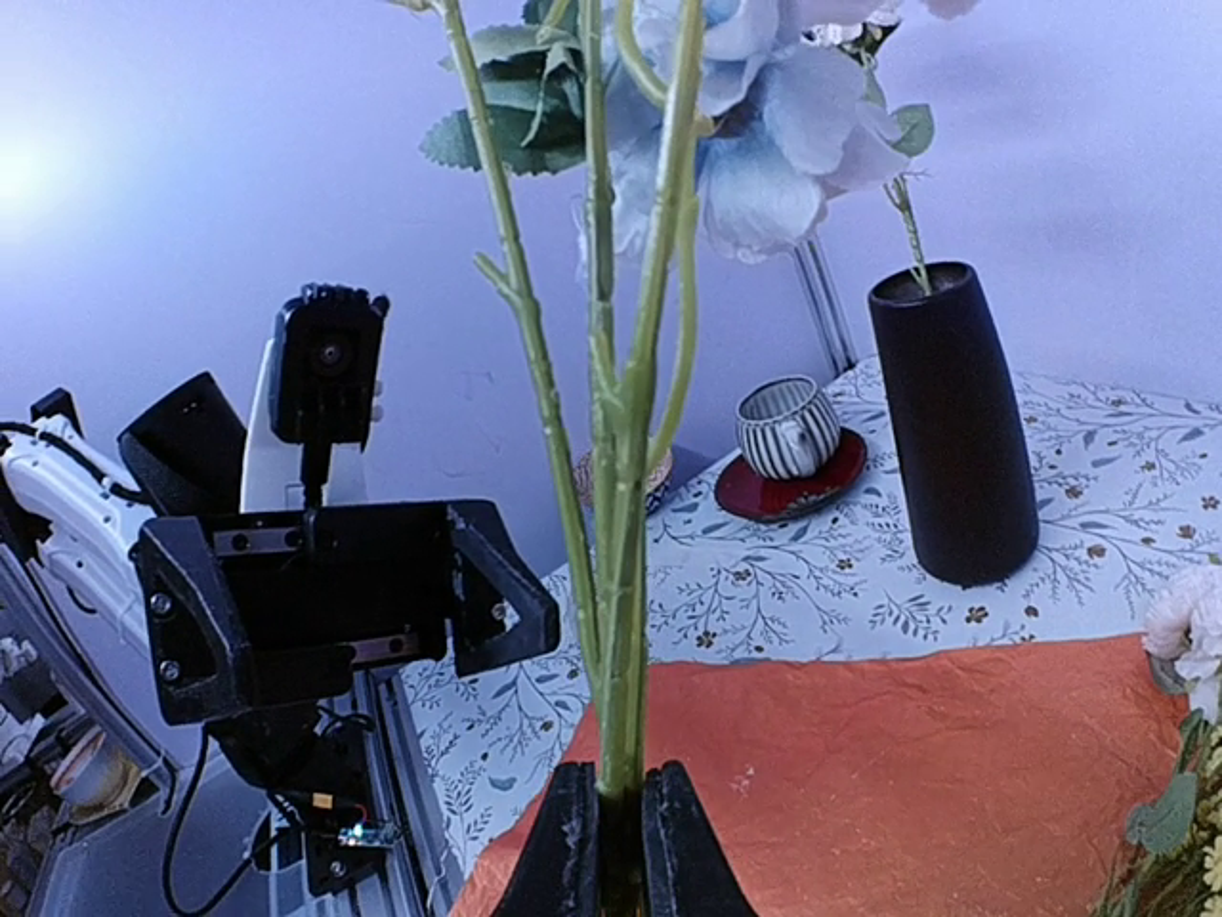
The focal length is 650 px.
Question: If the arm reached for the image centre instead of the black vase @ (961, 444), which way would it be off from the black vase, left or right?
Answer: left

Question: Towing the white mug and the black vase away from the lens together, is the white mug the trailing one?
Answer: no

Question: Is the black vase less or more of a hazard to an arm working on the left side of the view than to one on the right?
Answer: less

